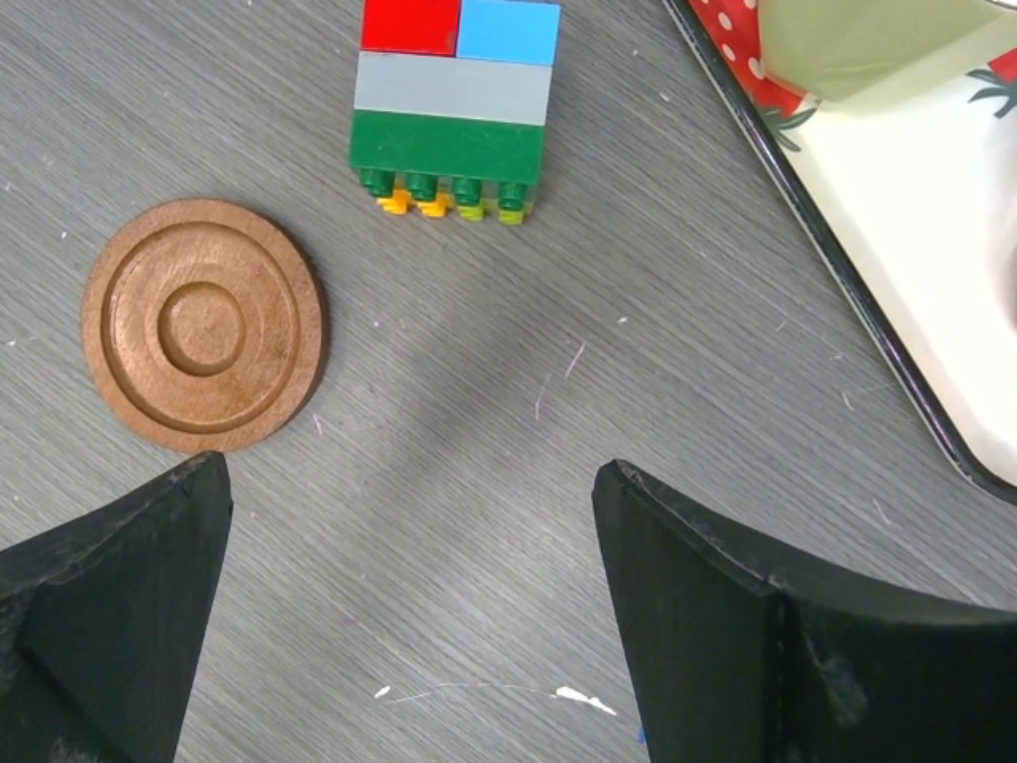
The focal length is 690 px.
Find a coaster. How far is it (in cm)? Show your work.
Location: (205, 333)
Edges: (83, 325), (326, 325)
Apparent size = 326 - 83 = 243 px
True size: about 10.9 cm
Distance = focal length * true size / apparent size = 690 * 10.9 / 243 = 31.0 cm
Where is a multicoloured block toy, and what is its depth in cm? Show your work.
Location: (458, 54)
Edges: (354, 96), (546, 115)
Apparent size = sqrt((546 - 354)^2 + (115 - 96)^2) = 193 px
True size: about 6.3 cm
Distance = focal length * true size / apparent size = 690 * 6.3 / 193 = 22.5 cm
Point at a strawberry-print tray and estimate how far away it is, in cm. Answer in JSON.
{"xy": [925, 182], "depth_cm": 26.4}
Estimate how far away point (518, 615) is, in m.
0.300
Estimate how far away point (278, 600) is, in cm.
31.1
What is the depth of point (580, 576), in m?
0.295
